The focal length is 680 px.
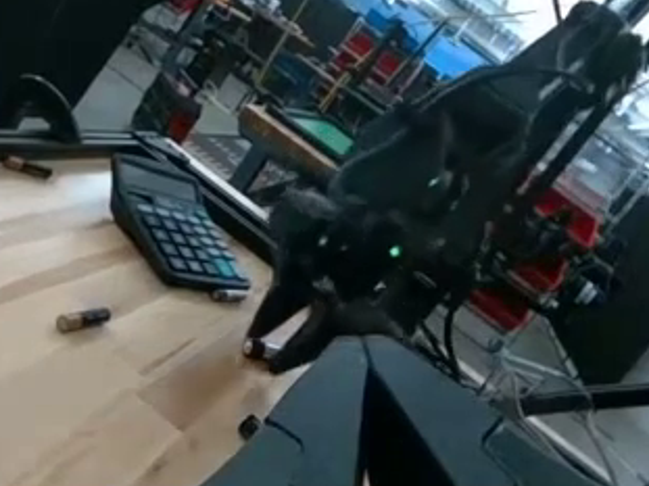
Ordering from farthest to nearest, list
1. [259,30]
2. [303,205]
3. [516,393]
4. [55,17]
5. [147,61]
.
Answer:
[147,61], [259,30], [55,17], [516,393], [303,205]

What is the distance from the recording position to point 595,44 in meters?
0.586

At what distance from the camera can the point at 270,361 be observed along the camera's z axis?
566 millimetres

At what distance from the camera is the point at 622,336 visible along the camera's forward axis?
4.864m

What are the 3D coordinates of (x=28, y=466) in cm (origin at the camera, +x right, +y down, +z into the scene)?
(-14.2, 10.7, 31.6)

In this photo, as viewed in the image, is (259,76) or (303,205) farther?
(259,76)

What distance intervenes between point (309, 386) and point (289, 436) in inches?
0.51

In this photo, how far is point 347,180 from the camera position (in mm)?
481

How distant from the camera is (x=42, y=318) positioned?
16.63 inches

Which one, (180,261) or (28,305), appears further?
(180,261)

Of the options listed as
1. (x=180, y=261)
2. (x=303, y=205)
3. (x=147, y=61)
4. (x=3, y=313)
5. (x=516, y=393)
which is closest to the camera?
(x=3, y=313)

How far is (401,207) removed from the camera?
47.0cm

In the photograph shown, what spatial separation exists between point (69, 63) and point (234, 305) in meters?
2.890

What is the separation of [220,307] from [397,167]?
234 mm

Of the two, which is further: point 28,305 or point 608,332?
point 608,332

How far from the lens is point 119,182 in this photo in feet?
2.058

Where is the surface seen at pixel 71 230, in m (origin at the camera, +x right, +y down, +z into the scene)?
(-0.208, -0.010, 0.550)

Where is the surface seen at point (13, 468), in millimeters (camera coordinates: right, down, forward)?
(-146, 106, 310)

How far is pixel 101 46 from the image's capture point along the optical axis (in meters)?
3.241

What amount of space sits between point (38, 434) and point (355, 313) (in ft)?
0.730

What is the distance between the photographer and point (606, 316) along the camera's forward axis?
4945 millimetres

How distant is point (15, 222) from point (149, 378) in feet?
0.564

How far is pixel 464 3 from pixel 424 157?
495.2 centimetres
